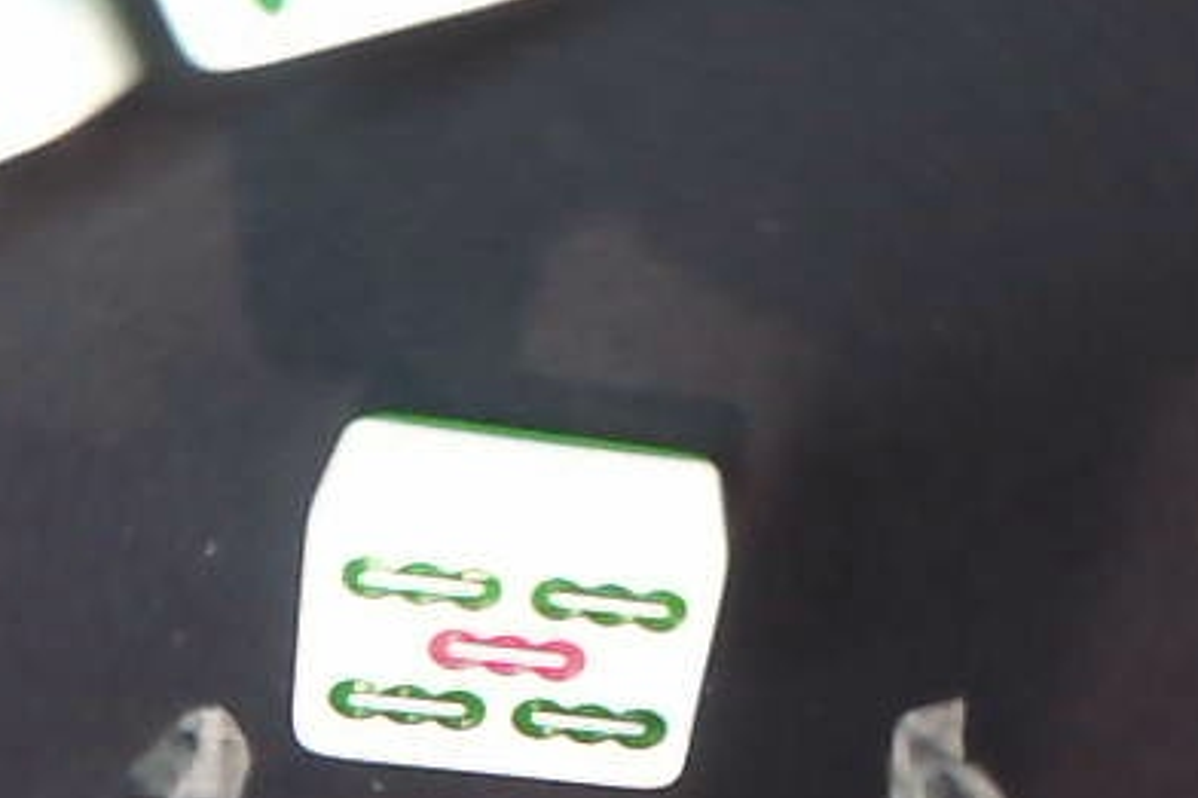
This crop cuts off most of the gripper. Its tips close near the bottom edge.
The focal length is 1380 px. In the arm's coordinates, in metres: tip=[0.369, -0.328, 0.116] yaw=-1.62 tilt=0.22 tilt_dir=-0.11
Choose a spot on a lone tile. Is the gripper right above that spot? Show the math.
Lone tile: pixel (514, 600)
Where the gripper would land: (599, 383)
Error right in the picture ≈ -0.007 m
Error up in the picture ≈ -0.016 m
Picture right, in the arm's axes = (cos(yaw), sin(yaw)) = (cos(-1.62), sin(-1.62)) = (-0.049, -0.999)
Picture up, in the arm's axes = (-sin(yaw), cos(yaw)) = (0.999, -0.049)
Move = error right × picture right + error up × picture up = -0.007 × (-0.049, -0.999) + (-0.016) × (0.999, -0.049) = (-0.016, 0.008) m
Target = tip + move = (0.369, -0.328) + (-0.016, 0.008) = (0.353, -0.320) m
Distance to move = √((-0.016)² + 0.008²) = 0.018 m
Lined up (within 0.02 m)? 0.018 < 0.02, so yes
